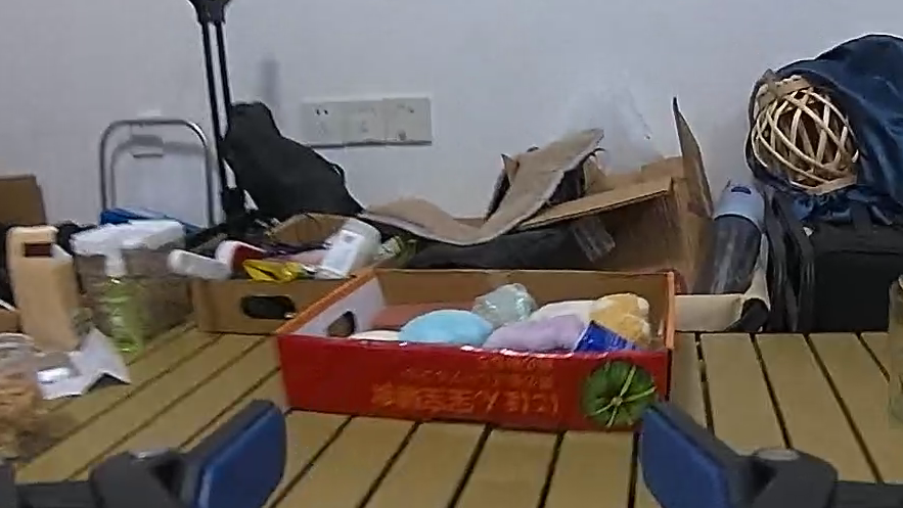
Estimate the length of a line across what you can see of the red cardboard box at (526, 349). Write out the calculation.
True size ≈ 31.6 cm
Edges: (278, 347), (669, 351)
Size in the image = √((669 − 278)² + (351 − 347)²) = 391 px
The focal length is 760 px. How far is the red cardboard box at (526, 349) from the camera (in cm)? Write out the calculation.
Distance from the camera = focal length × true size ÷ size in the image = 760 × 31.6 ÷ 391 = 61.4 cm
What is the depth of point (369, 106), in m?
1.413
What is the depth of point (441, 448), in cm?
56.5
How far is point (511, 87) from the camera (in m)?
1.347
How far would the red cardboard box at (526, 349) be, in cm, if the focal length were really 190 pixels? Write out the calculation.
Distance from the camera = focal length × true size ÷ size in the image = 190 × 31.6 ÷ 391 = 15.4 cm
